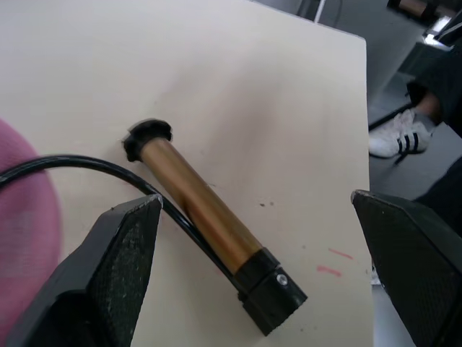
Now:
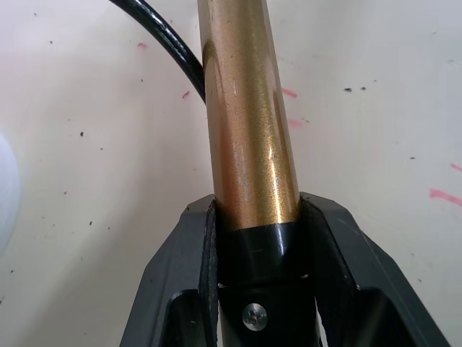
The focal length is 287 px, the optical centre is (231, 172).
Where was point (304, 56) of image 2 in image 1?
[231, 184]
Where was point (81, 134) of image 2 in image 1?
hidden
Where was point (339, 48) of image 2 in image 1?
[252, 178]
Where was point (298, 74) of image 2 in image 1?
[227, 196]
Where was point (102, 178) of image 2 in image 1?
hidden
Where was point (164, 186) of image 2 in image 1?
hidden
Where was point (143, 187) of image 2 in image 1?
hidden
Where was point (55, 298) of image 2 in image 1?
out of view
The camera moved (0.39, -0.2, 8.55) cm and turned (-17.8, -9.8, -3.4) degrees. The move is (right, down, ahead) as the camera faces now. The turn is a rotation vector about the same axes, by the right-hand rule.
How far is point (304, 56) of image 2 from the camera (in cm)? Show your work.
In image 1: (231, 184)
Lens distortion: small
With the camera's turn undone = (231, 184) rotated by (17.8, 9.8, 3.4) degrees = (284, 94)
Disparity in y = 94 − 56 = 38 px
Pixels from centre = 94 − 172 = -78 px
Depth = (focal length × move down − pixels from centre × move ahead) ÷ disparity = (287 × (-0.2) − (-78) × 8.55) ÷ 38 = (-57.4 − (-666.9)) ÷ 38 = 609.5 ÷ 38 = 16.0 cm
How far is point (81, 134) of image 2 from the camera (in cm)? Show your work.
In image 1: hidden, so can't triangulate
Estimated depth ≈ 13.6 cm
